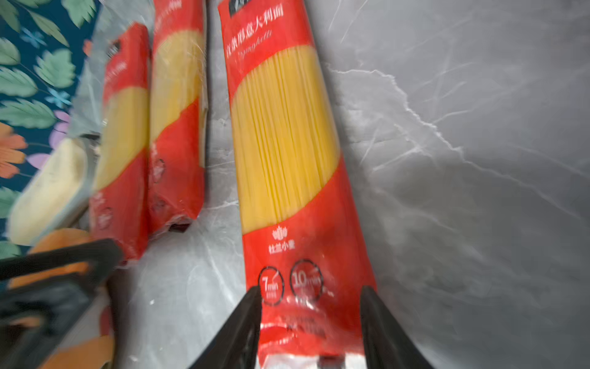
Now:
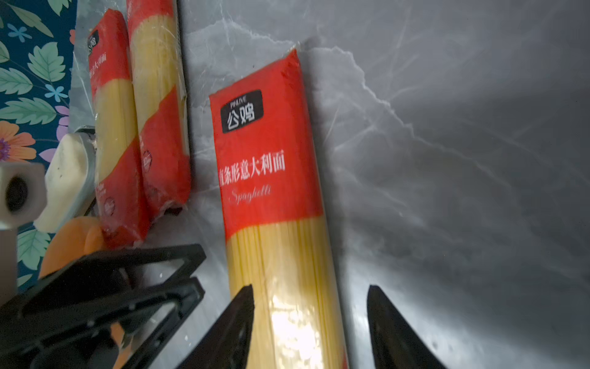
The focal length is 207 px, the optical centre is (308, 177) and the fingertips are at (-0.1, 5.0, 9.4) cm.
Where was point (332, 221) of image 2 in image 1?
[370, 248]
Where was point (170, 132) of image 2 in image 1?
[188, 142]
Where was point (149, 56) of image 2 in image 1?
[174, 66]
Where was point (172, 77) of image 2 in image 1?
[196, 88]
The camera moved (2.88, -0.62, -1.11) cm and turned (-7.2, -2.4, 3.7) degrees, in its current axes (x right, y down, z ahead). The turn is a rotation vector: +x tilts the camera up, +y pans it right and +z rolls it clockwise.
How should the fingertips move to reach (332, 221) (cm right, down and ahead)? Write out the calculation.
In image 1: (370, 248)
Lens distortion: small
Corrected for the turn = (370, 248) rotated by (7.2, 2.4, -3.7) degrees = (381, 216)
Disparity in x = 381 - 332 = 49 px
Pixels from centre = 381 - 308 = 73 px
Depth = (focal length * move right - pixels from centre * move ahead) / disparity = (207 * 2.88 - 73 * (-1.11)) / 49 = (596.16 - (-81.03)) / 49 = 677.19 / 49 = 13.8 cm
Right of the camera: about 1.6 cm
Down from the camera: about 2.7 cm
Offset = (right, down, depth) - fingertips = (1.6, 2.7, 13.8) - (-0.1, 5.0, 9.4) = (1.7, -2.3, 4.4) cm
Between the fingers? no
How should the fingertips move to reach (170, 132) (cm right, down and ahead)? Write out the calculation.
In image 1: (188, 142)
Lens distortion: small
Corrected for the turn = (188, 142) rotated by (7.2, 2.4, -3.7) degrees = (193, 123)
Disparity in x = 193 - 170 = 23 px
Pixels from centre = 193 - 308 = -115 px
Depth = (focal length * move right - pixels from centre * move ahead) / disparity = (207 * 2.88 - (-115) * (-1.11)) / 23 = (596.16 - 127.65) / 23 = 468.51 / 23 = 20.4 cm
Right of the camera: about -13.8 cm
Down from the camera: about -4.2 cm
Offset = (right, down, depth) - fingertips = (-13.8, -4.2, 20.4) - (-0.1, 5.0, 9.4) = (-13.7, -9.2, 11.0) cm
Between the fingers? no
